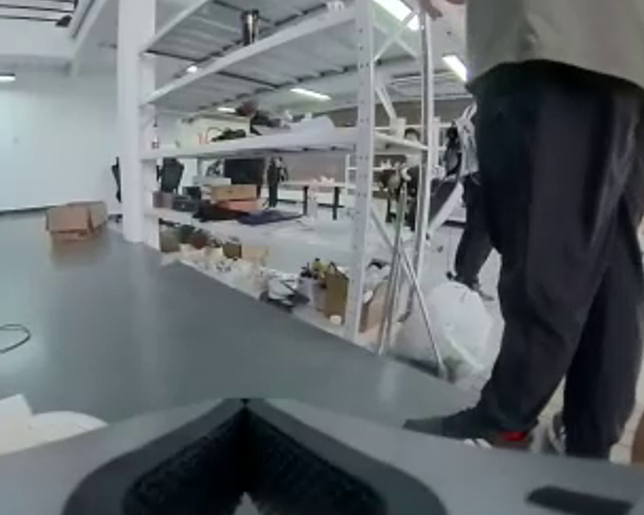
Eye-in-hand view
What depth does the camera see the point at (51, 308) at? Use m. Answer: 1.10
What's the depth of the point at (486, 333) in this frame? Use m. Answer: 1.42
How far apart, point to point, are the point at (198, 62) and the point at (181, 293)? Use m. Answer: 2.15
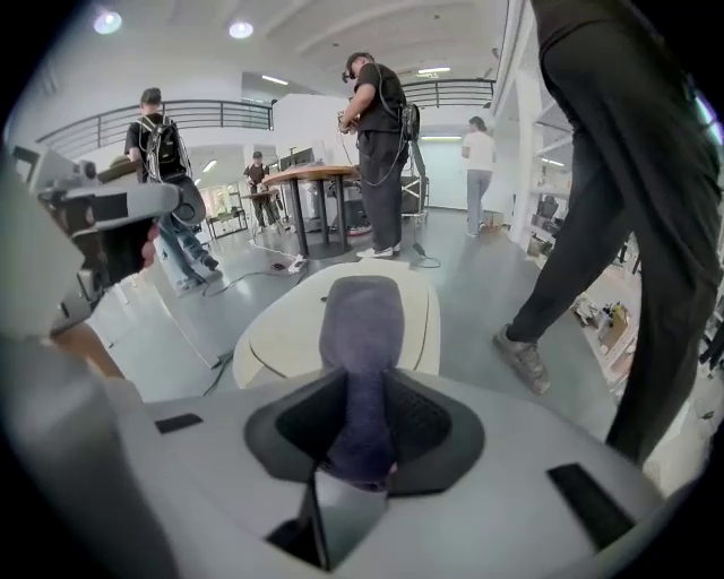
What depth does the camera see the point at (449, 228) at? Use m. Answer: 2.45
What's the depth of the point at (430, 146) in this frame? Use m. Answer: 4.20
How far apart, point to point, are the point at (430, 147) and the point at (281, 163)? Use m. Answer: 4.36
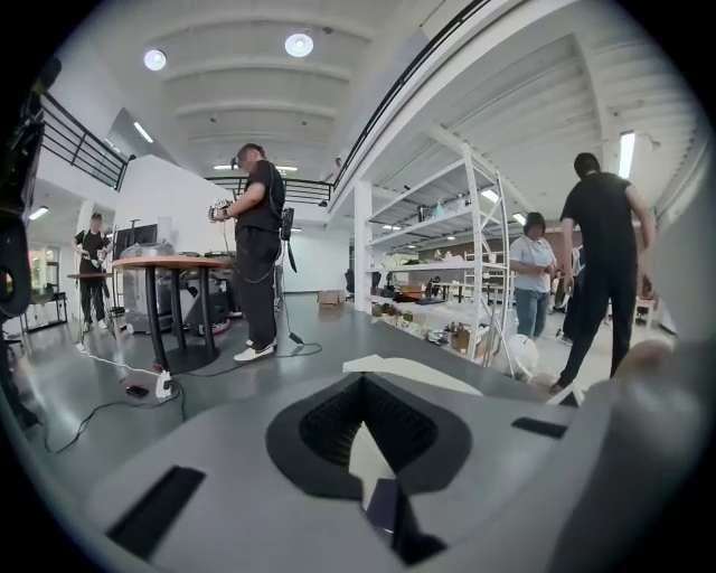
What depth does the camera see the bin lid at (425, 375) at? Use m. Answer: 0.33
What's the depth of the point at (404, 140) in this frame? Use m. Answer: 1.74
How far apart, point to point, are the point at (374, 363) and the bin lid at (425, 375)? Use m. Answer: 0.13
